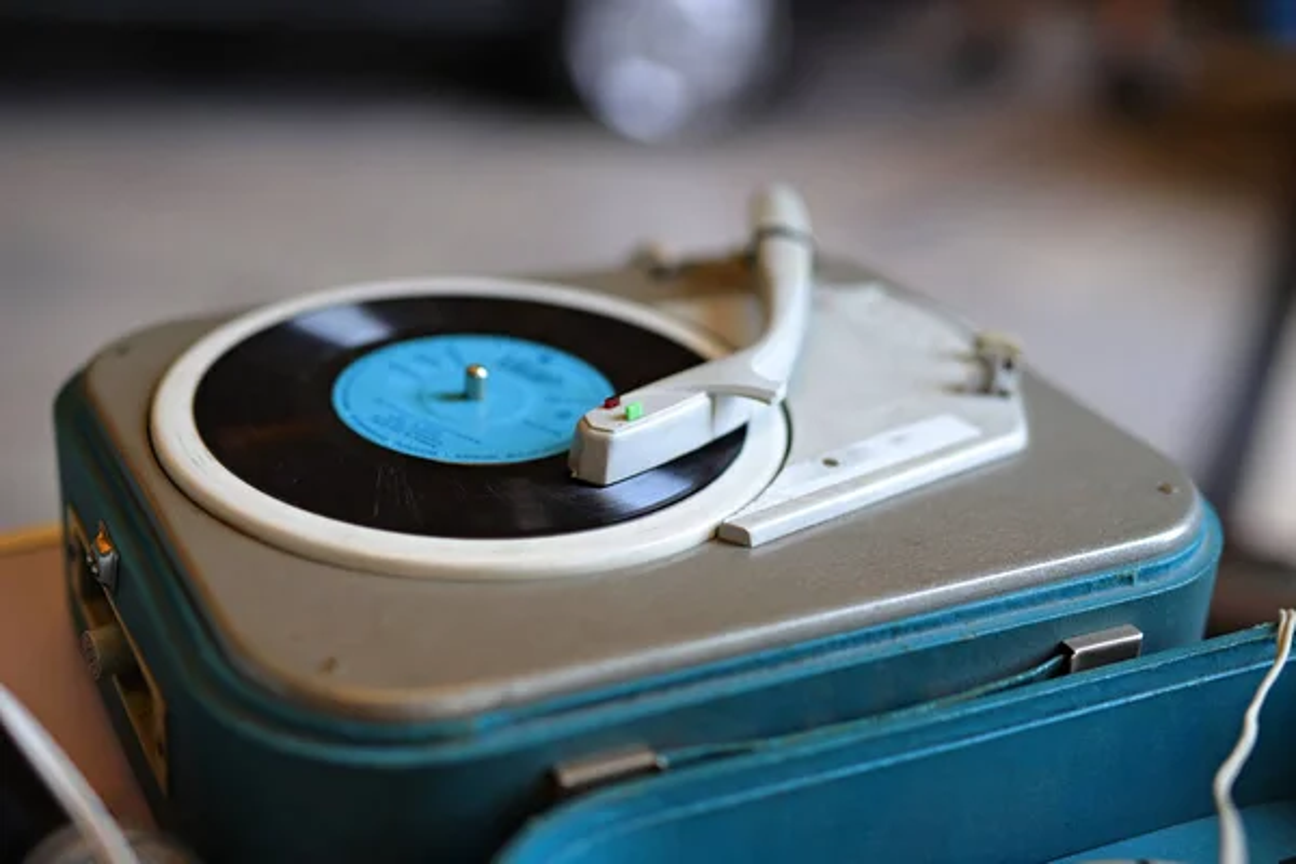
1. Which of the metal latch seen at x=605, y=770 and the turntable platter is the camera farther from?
the turntable platter
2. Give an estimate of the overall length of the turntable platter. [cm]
20.0 cm
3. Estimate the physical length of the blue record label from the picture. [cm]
9.2 cm
